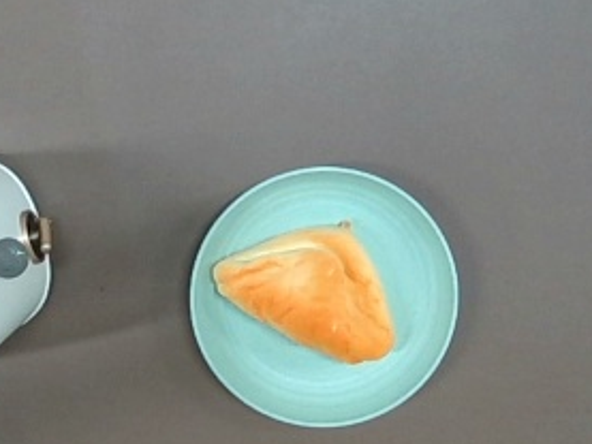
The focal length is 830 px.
<question>Check if pixel (41, 357) is closer to camera than the toaster button near (5, 257). True or false?</question>
<answer>false</answer>
<question>Guess how far pixel (437, 1) is from the lens.</question>
<answer>~23.9 inches</answer>
<question>is the green plate near (404, 353) closer than 20 inches to the camera
True or false?</question>
<answer>false</answer>
<question>how far away is pixel (415, 159) from the camera in this shot</question>
<answer>~24.6 inches</answer>
<question>Say the depth of pixel (588, 60).</question>
<answer>~24.4 inches</answer>
